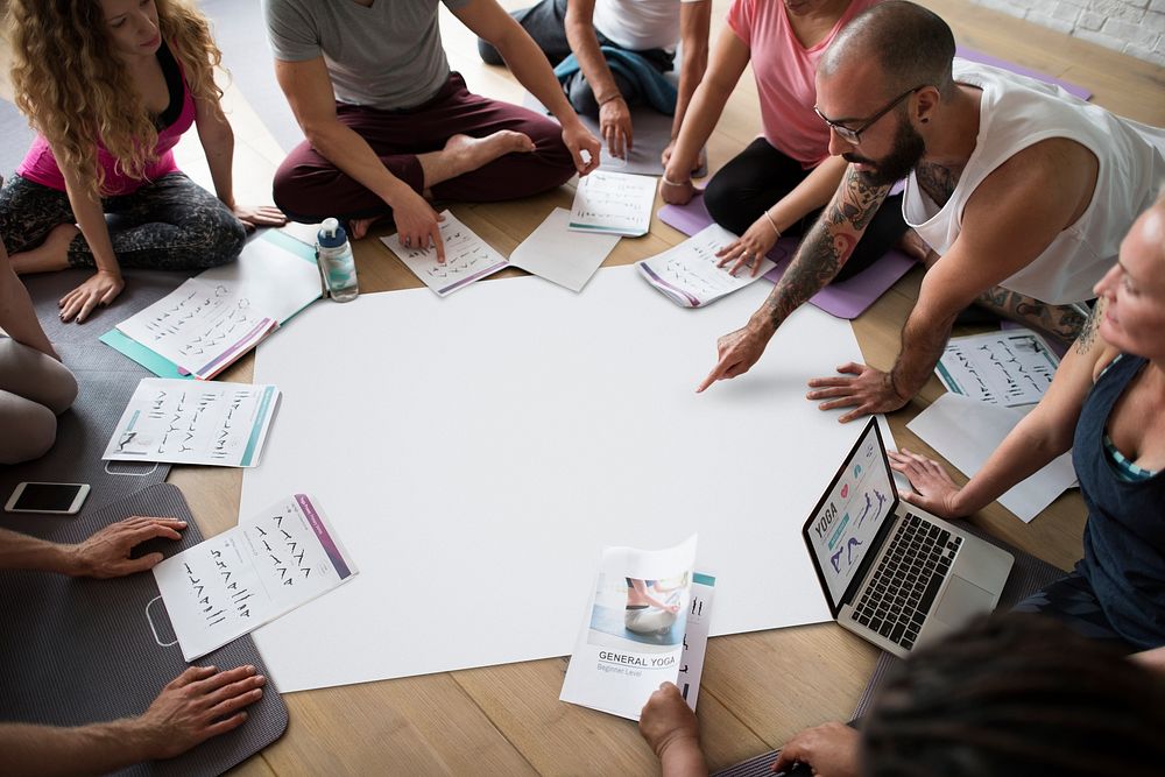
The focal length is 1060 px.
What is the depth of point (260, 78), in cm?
314.5
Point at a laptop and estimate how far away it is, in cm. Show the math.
Location: (897, 558)
Edge pixels: (827, 488), (960, 626)
Span in pixels = sqrt((960 - 827)^2 + (626 - 488)^2) = 192 px
Actual span: about 32.3 cm
Depth = focal length * actual span / span in pixels = 1060 * 32.3 / 192 = 178.3 cm
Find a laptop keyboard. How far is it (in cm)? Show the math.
Location: (906, 580)
Edge pixels: (881, 634), (933, 524)
Span in pixels = sqrt((933 - 881)^2 + (634 - 524)^2) = 122 px
Actual span: about 20.6 cm
Depth = focal length * actual span / span in pixels = 1060 * 20.6 / 122 = 179.0 cm
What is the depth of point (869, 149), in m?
1.863
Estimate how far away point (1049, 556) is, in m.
1.943
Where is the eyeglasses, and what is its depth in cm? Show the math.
Location: (868, 124)
Edge pixels: (833, 131), (925, 86)
Span in pixels = sqrt((925 - 833)^2 + (131 - 86)^2) = 102 px
Actual span: about 17.8 cm
Depth = focal length * actual span / span in pixels = 1060 * 17.8 / 102 = 185.0 cm
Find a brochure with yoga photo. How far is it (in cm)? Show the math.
Location: (641, 630)
Edge pixels: (599, 710), (692, 535)
Span in pixels = sqrt((692 - 599)^2 + (710 - 535)^2) = 198 px
Actual span: about 33.4 cm
Depth = focal length * actual span / span in pixels = 1060 * 33.4 / 198 = 178.8 cm
